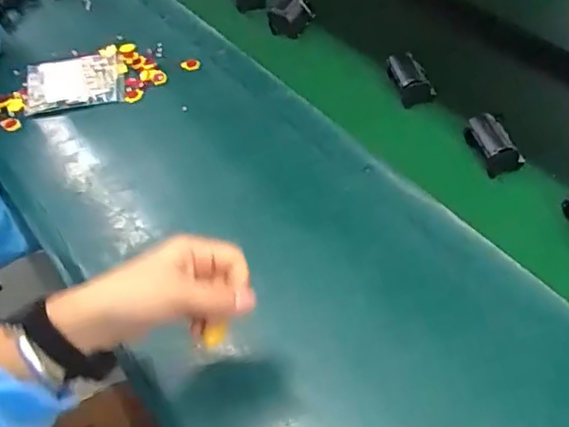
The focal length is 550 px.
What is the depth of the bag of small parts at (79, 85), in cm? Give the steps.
Edge pixels: (24, 92), (122, 75)
Physical size ≈ 13.7 cm
Apparent size = √((122 − 24)² + (92 − 75)²) = 99 px
Depth = focal length × physical size / apparent size = 550 × 13.7 / 99 = 76.1 cm
